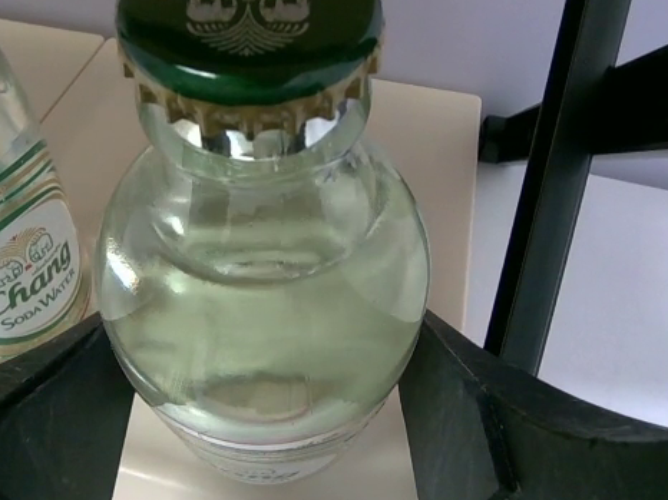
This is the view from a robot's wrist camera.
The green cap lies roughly 9.7 cm from the fingertips.
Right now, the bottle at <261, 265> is 6.6 cm from the gripper tips.
